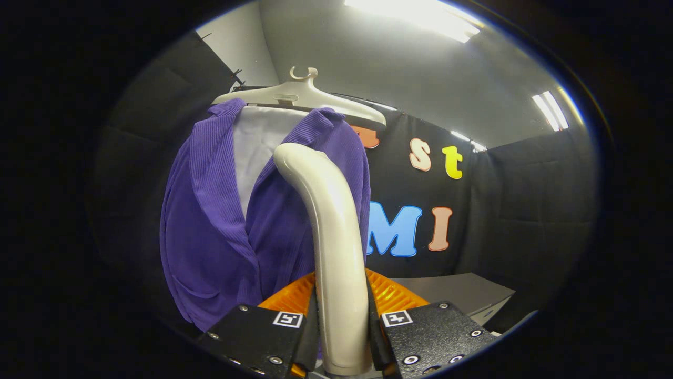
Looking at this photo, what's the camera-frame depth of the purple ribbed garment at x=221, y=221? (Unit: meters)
0.173 m
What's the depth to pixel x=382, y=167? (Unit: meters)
0.868 m
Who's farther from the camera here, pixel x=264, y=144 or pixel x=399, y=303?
pixel x=264, y=144
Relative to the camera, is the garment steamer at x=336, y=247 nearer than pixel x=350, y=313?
nope
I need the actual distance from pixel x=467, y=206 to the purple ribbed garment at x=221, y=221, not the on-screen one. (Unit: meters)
1.261 m
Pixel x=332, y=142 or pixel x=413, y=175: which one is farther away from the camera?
pixel x=413, y=175
